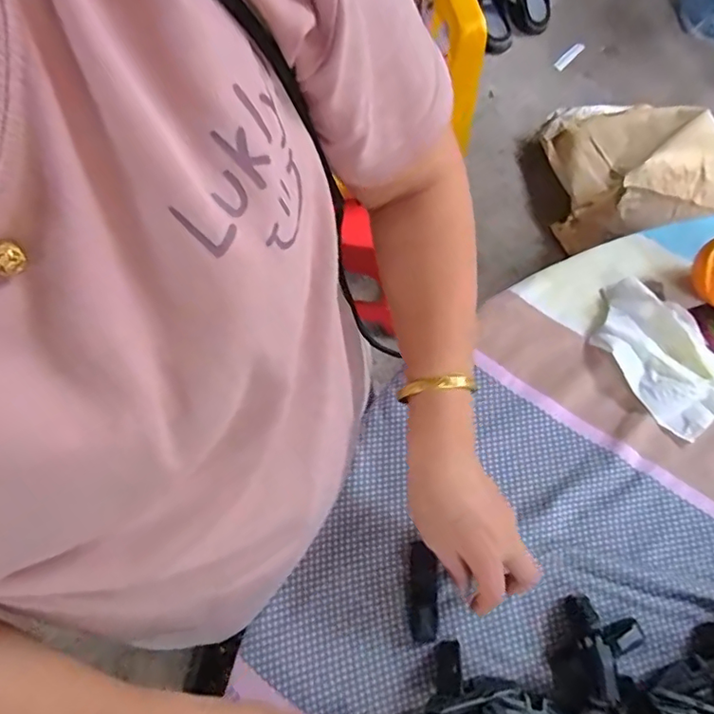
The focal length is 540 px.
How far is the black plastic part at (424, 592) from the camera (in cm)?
43.2
